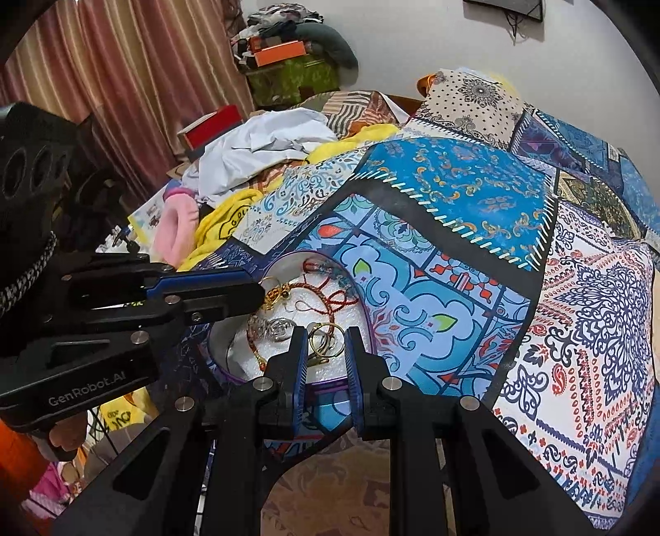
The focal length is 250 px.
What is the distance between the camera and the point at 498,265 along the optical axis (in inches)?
7.01

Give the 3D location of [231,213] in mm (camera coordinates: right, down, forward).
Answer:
(-197, -131, 524)

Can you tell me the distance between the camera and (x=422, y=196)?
0.733 feet

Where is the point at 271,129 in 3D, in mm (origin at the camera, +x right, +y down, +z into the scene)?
(-161, -458, 709)

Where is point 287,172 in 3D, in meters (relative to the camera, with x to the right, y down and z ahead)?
(-0.047, -0.139, 0.331)

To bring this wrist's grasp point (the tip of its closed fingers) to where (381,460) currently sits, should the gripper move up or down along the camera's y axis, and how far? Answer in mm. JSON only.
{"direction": "down", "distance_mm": 49}

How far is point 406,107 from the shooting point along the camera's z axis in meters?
0.760

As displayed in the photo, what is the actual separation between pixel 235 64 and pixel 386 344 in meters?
1.836

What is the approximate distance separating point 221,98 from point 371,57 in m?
0.995

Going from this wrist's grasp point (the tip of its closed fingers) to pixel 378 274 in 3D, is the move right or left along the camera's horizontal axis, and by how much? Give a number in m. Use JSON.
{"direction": "right", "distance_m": 0.042}

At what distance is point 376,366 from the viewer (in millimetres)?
89

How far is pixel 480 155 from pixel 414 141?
100mm

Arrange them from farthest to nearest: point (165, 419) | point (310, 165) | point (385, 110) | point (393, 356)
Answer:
point (385, 110)
point (310, 165)
point (393, 356)
point (165, 419)

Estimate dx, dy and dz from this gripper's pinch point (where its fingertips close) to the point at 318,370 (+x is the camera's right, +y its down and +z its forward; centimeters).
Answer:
(-0.3, 1.4, -0.2)

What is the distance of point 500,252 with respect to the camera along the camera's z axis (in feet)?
0.607

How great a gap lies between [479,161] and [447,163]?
0.055 m

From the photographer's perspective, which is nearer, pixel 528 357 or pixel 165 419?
pixel 165 419

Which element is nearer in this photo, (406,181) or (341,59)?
(406,181)

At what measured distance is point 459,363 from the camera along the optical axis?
0.137 metres

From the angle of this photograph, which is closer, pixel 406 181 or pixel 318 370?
pixel 318 370

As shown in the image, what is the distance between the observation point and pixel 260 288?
0.130 metres

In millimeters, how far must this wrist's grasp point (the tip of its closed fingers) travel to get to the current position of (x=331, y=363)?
12

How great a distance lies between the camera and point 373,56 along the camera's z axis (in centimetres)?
110.9

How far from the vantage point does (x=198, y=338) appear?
0.160 metres

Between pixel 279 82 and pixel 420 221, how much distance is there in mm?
1477

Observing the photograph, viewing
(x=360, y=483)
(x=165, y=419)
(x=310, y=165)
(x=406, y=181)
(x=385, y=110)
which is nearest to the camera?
(x=165, y=419)

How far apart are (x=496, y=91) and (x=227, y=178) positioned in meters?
0.709
